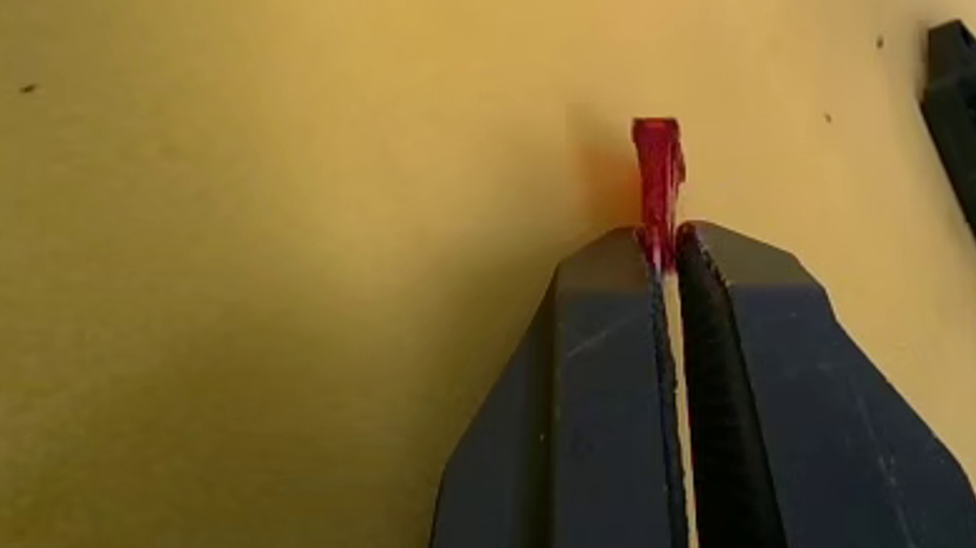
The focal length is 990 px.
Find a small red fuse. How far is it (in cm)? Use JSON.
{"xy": [654, 168], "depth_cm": 10.3}
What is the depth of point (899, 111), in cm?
19.3
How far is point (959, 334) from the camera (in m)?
0.181
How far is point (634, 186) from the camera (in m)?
0.112
